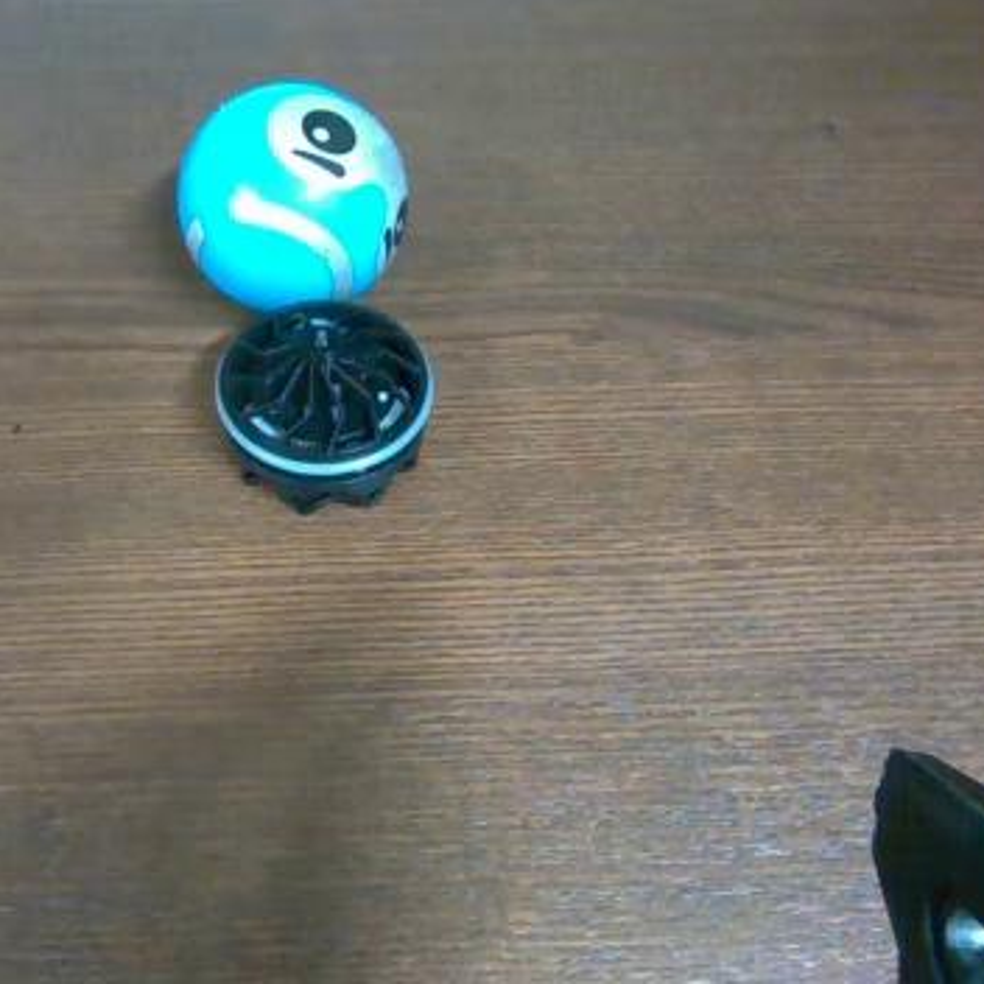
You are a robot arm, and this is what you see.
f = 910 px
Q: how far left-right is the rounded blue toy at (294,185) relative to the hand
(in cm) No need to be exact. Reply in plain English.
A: The lateral move that lines the hand up with the rounded blue toy at (294,185) is 2 centimetres left.
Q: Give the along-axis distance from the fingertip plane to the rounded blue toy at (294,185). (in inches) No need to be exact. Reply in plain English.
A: Measured along the approach axis, the fingertips are short of the rounded blue toy at (294,185) by 6 inches.
